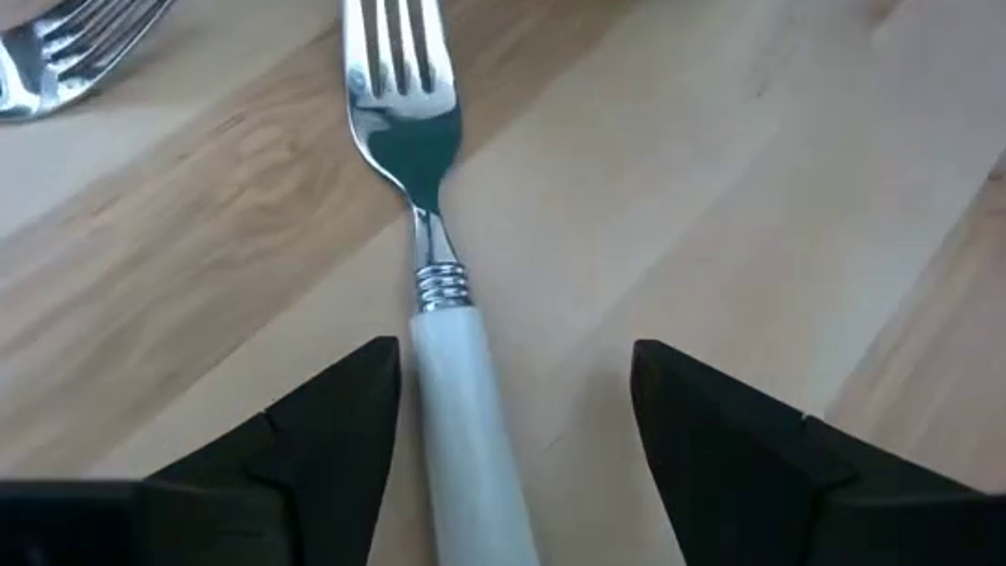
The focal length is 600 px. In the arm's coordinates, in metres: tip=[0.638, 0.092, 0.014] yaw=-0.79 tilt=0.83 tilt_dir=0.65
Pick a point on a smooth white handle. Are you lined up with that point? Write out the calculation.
Smooth white handle: pixel (487, 555)
Going straight down, the gripper lands at: (516, 365)
Error right in the picture ≈ -0.006 m
Error up in the picture ≈ -0.032 m
Picture right, in the arm's axes = (cos(yaw), sin(yaw)) = (cos(-0.79), sin(-0.79)) = (0.704, -0.710)
Picture up, in the arm's axes = (-sin(yaw), cos(yaw)) = (0.710, 0.704)
Move = error right * picture right + error up * picture up = -0.006 * (0.704, -0.710) + (-0.032) * (0.710, 0.704) = (-0.027, -0.018) m
Goal = tip + move = (0.638, 0.092) + (-0.027, -0.018) = (0.611, 0.074) m
Length of the move = sqrt((-0.027)^2 + (-0.018)^2) = 0.032 m
Lined up (within 0.02 m)? 0.032 >= 0.02, so no
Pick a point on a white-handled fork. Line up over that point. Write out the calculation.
White-handled fork: pixel (405, 108)
Going straight down, the gripper lands at: (516, 365)
Error right in the picture ≈ -0.024 m
Error up in the picture ≈ 0.053 m
Picture right, in the arm's axes = (cos(yaw), sin(yaw)) = (cos(-0.79), sin(-0.79)) = (0.704, -0.710)
Picture up, in the arm's axes = (-sin(yaw), cos(yaw)) = (0.710, 0.704)
Move = error right * picture right + error up * picture up = -0.024 * (0.704, -0.710) + 0.053 * (0.710, 0.704) = (0.021, 0.054) m
Goal = tip + move = (0.638, 0.092) + (0.021, 0.054) = (0.659, 0.146) m
Length of the move = sqrt(0.021^2 + 0.054^2) = 0.058 m
Lined up before moving (within 0.02 m)? 0.058 >= 0.02, so no
